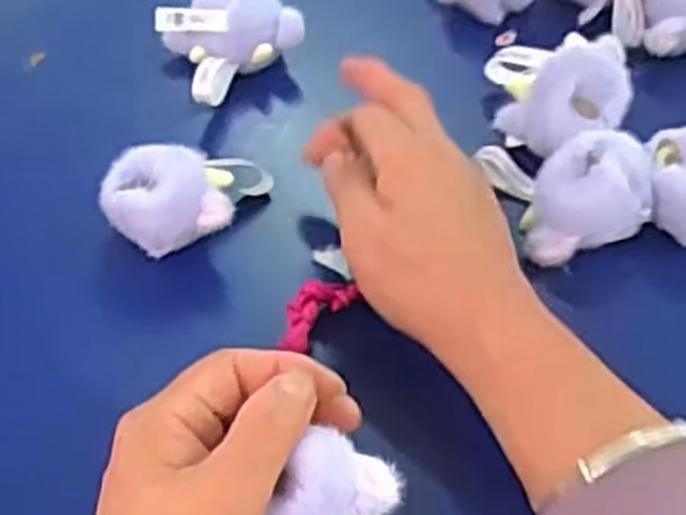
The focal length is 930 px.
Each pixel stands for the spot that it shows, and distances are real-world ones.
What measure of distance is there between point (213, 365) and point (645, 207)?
23.2cm

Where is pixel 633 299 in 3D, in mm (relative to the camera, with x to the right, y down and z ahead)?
(136, 21, 462)

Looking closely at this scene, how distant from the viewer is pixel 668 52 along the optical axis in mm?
547

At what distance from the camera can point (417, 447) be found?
0.412m

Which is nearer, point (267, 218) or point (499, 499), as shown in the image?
point (499, 499)

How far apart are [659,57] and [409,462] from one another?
287mm

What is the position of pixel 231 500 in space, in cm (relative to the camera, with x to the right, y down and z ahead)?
(-3.8, 8.2, 30.7)

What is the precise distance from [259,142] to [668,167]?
203mm

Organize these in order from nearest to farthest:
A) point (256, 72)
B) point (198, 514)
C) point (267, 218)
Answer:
point (198, 514)
point (267, 218)
point (256, 72)

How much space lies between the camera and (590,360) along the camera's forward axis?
1.247ft

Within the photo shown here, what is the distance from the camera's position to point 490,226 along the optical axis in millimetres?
412

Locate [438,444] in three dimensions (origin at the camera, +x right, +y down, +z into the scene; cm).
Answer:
(4.1, 8.2, 41.2)

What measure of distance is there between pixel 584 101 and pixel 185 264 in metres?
0.216

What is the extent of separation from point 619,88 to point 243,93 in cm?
19.6

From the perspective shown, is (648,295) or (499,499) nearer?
(499,499)

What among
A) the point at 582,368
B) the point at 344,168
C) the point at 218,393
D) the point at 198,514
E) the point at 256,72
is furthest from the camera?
the point at 256,72

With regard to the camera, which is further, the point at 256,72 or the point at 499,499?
the point at 256,72

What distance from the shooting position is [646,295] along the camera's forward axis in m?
0.465

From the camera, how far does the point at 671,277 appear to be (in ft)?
1.548

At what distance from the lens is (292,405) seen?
32.6 cm

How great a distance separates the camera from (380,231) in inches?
16.02

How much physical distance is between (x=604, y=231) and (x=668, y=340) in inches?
2.29

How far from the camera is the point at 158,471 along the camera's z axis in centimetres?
31.4
